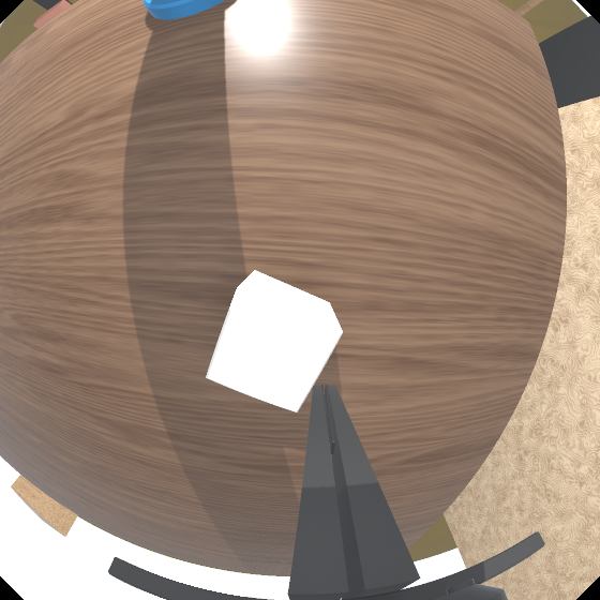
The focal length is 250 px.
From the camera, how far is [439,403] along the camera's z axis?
0.192 metres

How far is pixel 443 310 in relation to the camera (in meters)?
0.168

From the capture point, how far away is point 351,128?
0.134m

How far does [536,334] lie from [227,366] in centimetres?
28.3

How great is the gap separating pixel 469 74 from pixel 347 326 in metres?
0.236

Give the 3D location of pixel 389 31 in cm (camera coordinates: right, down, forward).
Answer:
(6.9, -20.7, 10.7)

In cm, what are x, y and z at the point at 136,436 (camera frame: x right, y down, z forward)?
(-17.2, 14.4, 20.2)

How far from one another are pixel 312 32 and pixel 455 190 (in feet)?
0.518

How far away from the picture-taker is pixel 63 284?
0.157m

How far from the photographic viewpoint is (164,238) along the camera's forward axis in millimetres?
151

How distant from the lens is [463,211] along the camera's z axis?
0.487 feet

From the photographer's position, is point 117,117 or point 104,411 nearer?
point 117,117

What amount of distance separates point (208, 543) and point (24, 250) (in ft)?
1.717

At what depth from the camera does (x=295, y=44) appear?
0.374ft

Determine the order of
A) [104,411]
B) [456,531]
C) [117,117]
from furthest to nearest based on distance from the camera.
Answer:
[456,531], [104,411], [117,117]

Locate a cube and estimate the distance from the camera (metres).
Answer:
(274, 342), 0.115 metres

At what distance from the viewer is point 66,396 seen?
0.192 meters
